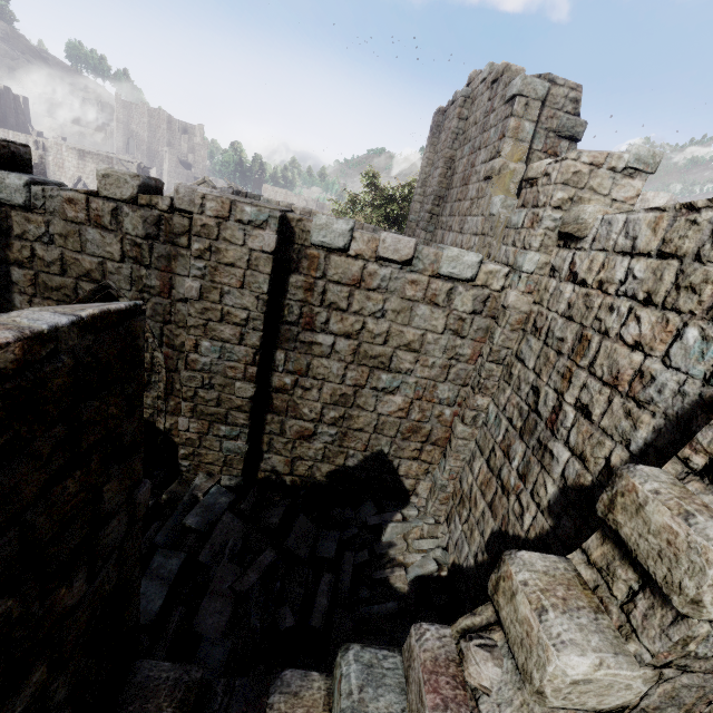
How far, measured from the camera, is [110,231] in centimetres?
588

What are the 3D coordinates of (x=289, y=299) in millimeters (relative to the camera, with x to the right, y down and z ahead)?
(-1192, -1015, 6305)

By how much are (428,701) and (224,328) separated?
541cm

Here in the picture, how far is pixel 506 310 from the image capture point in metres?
6.14

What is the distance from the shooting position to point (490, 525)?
5.83 meters

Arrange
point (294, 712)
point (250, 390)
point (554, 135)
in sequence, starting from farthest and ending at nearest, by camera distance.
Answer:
point (554, 135) > point (250, 390) > point (294, 712)

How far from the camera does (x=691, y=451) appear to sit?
238cm

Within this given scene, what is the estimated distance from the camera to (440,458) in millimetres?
7617

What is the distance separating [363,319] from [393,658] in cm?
471

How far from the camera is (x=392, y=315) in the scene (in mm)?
6441

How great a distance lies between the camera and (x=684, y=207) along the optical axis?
3576 millimetres

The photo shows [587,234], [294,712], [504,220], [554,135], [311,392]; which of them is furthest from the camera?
[554,135]

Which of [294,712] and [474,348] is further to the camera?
[474,348]

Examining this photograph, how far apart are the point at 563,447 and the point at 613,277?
7.15ft

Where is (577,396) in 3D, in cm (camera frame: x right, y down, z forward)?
(279, 50, 450)

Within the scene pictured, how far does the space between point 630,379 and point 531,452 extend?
184 centimetres

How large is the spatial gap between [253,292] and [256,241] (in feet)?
2.69

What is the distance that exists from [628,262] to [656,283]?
55cm

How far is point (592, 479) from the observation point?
400cm

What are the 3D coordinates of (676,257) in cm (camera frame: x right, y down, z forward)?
(318, -98, 354)

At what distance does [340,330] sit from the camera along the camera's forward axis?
653 cm

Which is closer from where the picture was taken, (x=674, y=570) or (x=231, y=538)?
(x=674, y=570)

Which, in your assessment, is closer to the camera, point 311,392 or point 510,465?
point 510,465
